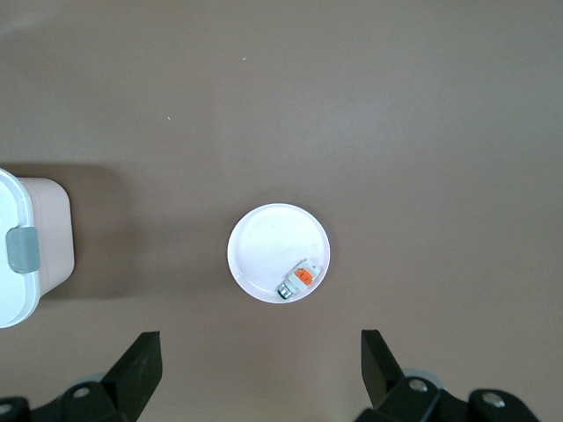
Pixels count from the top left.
The distance from the camera to the surface at 132,122 is sixty centimetres.
In camera coordinates, the surface at 195,269 has a depth of sixty-four centimetres.
The estimated depth of the surface at 70,140 from the camera is sixty-one centimetres.
The surface at 399,237 is at a depth of sixty-two centimetres.
